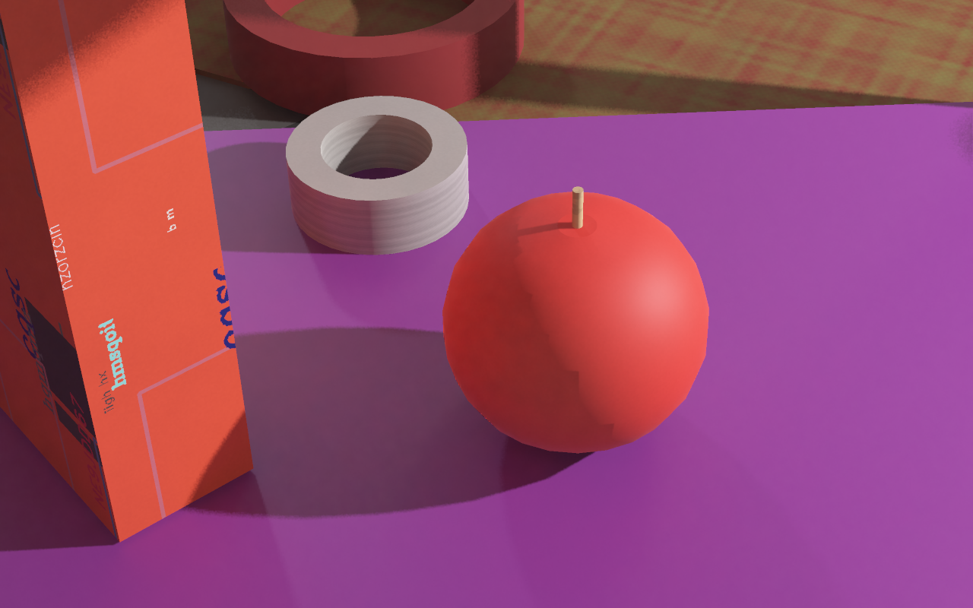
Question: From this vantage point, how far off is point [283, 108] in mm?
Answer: about 574 millimetres

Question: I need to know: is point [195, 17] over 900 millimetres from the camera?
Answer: no

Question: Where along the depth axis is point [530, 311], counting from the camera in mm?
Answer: about 393 millimetres

